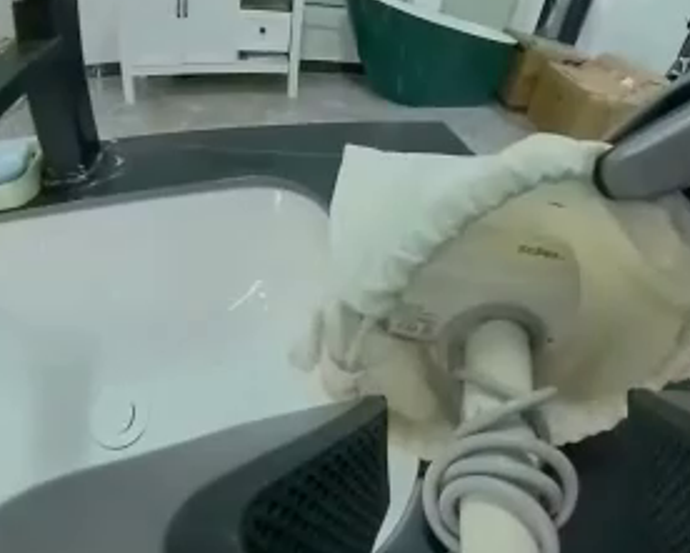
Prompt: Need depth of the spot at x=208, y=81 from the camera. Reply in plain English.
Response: By my estimate, the spot at x=208, y=81 is 2.24 metres from the camera.

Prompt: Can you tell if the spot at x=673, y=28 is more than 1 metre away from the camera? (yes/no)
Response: yes

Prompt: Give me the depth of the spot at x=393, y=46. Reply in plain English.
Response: The spot at x=393, y=46 sits 1.94 metres from the camera.

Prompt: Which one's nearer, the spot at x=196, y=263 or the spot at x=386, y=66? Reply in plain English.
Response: Comparing the spot at x=196, y=263 and the spot at x=386, y=66, the smaller distance from the camera belongs to the spot at x=196, y=263.

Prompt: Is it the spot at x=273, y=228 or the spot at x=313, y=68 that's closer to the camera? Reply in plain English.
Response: Between the spot at x=273, y=228 and the spot at x=313, y=68, the one more in the foreground is the spot at x=273, y=228.

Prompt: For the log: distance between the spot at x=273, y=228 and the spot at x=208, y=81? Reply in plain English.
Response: The distance separating the spot at x=273, y=228 and the spot at x=208, y=81 is roughly 2.36 metres.

